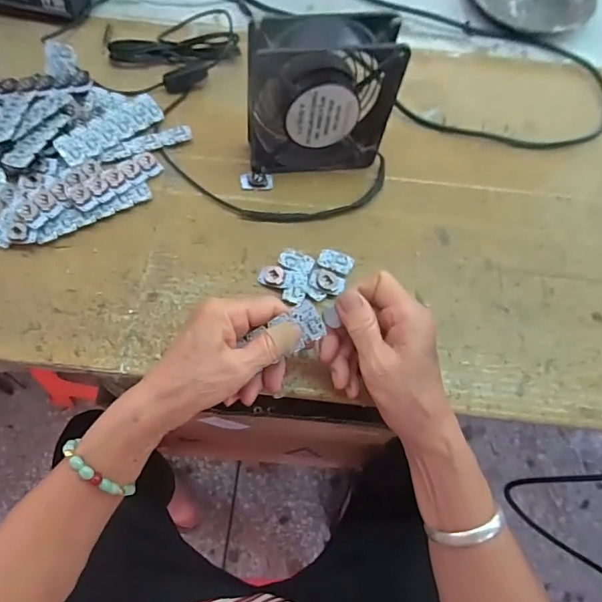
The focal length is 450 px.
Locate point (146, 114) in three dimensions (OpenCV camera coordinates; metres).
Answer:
(-0.154, -0.181, 0.458)

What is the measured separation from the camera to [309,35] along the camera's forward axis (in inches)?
14.79

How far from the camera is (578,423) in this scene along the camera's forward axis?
368 mm

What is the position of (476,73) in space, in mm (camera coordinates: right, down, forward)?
(186, -241, 542)

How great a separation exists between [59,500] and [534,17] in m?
0.702

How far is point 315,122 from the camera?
1.334ft

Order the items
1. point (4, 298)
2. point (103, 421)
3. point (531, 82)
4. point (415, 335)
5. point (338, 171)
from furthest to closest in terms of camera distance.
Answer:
point (531, 82)
point (338, 171)
point (4, 298)
point (415, 335)
point (103, 421)

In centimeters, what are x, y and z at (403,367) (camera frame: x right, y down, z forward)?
(6.7, 4.5, 30.1)

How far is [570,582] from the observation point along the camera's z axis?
3.381 ft

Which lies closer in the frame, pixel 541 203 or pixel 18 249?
pixel 18 249

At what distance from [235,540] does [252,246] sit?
2.624ft

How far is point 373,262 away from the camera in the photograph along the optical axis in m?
0.421

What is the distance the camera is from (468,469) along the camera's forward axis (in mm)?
312

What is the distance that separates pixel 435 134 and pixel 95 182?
0.337 m

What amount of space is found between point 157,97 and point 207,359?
323mm

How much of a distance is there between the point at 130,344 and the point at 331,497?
837 millimetres

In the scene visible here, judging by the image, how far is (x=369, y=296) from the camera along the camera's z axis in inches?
12.99

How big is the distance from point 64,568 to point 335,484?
85.5cm

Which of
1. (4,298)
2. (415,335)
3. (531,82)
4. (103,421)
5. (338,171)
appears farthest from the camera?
(531,82)

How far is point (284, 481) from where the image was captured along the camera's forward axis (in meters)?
1.021

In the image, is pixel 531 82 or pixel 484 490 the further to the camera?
pixel 531 82

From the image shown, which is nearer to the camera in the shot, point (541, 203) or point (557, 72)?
point (541, 203)

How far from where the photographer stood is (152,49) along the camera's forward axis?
48.9 centimetres
